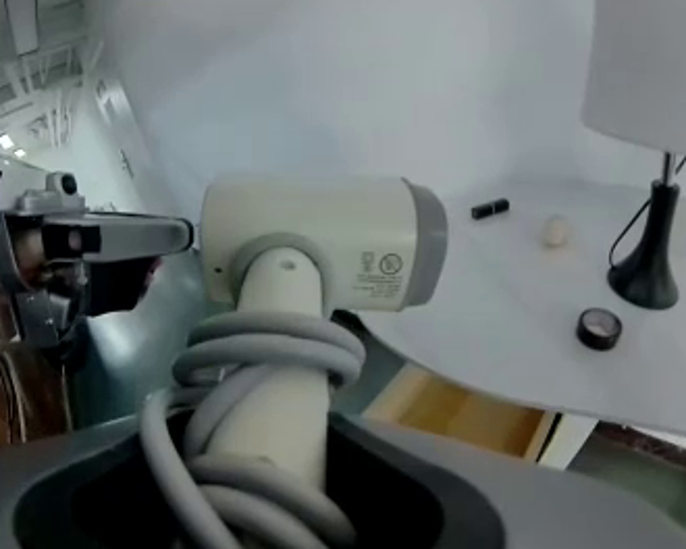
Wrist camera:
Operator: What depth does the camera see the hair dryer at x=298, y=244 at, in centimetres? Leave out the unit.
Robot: 14.0
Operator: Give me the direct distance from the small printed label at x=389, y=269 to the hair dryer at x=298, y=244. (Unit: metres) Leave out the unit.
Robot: 0.045
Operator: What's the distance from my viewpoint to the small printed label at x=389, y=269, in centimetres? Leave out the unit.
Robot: 15.2
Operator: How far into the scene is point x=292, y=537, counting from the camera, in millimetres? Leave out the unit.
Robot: 67
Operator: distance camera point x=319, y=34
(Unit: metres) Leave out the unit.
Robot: 0.834
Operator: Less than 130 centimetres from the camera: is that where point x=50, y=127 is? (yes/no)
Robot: No.
